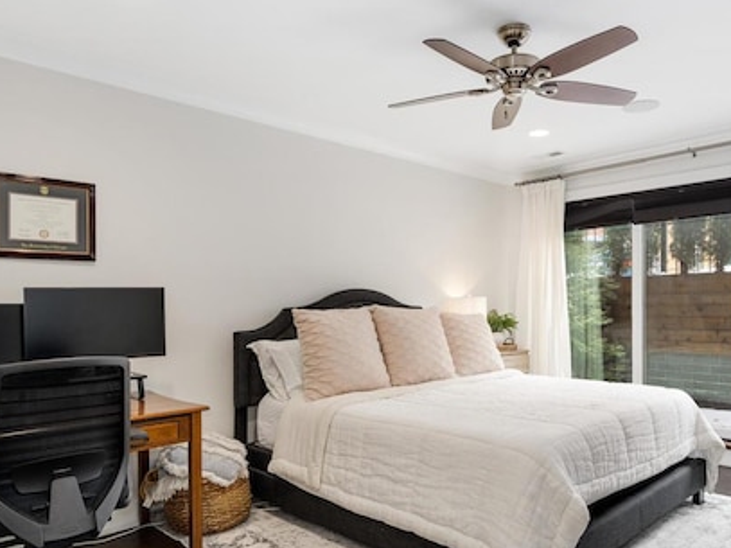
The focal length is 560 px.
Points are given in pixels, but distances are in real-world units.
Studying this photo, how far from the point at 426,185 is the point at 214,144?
6.49 ft

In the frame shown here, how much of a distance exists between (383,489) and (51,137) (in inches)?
96.9

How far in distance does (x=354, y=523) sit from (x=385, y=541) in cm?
22

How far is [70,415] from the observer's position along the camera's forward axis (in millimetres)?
2085

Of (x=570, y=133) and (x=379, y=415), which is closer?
(x=379, y=415)

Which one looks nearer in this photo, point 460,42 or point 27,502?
point 27,502

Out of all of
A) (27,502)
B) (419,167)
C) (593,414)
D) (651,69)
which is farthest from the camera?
(419,167)

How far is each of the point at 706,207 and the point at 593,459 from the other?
297 cm

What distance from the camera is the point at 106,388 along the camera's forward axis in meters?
2.16

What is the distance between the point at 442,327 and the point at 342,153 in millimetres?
1538

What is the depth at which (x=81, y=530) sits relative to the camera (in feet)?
6.53

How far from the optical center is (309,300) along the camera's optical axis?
4.08m

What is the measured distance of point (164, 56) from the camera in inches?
121

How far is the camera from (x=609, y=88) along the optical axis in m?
2.62

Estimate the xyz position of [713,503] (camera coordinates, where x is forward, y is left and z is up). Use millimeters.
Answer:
(3222, -2139, -1410)

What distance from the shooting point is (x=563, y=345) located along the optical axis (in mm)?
5056

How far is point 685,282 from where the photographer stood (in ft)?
14.8

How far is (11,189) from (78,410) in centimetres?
141

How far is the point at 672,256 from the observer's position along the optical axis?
4.60 m

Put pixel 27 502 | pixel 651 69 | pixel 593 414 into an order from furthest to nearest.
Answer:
pixel 651 69, pixel 593 414, pixel 27 502

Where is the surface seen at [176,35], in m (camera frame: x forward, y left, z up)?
(2.82, 0.90, 1.15)

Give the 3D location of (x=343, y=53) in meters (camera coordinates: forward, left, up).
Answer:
(2.95, 0.10, 1.13)

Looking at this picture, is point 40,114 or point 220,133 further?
point 220,133
